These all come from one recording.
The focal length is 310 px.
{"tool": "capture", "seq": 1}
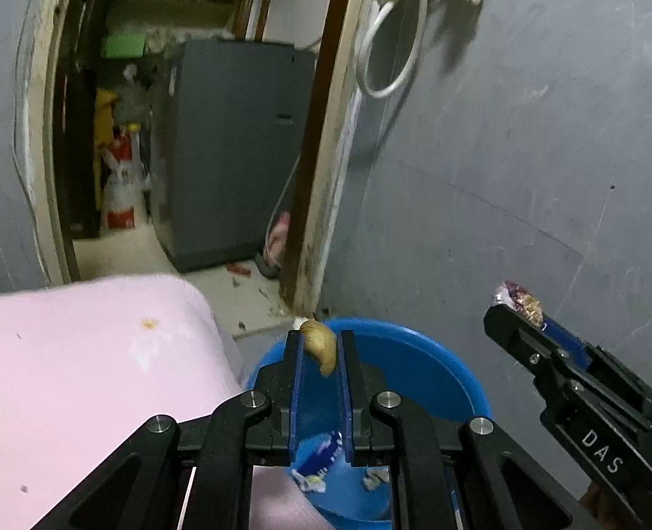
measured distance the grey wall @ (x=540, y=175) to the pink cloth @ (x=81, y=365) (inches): 27.7
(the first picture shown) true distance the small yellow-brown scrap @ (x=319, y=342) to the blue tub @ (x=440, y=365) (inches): 12.0
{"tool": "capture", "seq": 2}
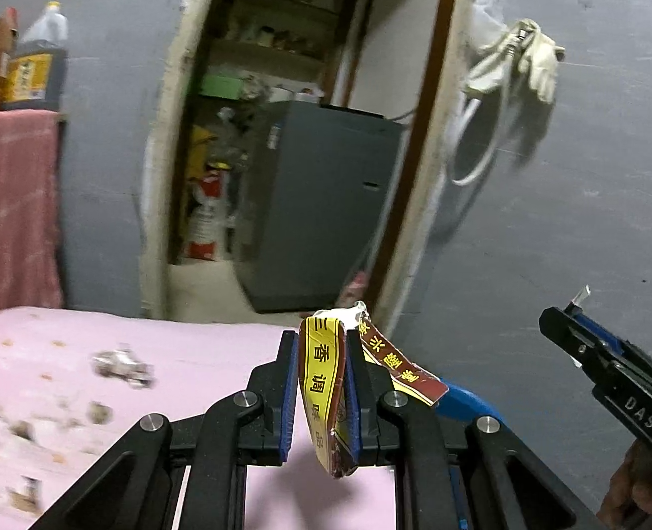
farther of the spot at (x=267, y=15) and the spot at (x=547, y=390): spot at (x=267, y=15)
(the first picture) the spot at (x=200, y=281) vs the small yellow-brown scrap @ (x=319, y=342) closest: small yellow-brown scrap @ (x=319, y=342)
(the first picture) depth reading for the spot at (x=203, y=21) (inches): 49.9
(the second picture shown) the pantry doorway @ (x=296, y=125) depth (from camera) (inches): 37.9
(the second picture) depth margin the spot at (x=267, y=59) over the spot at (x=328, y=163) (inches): 19.3
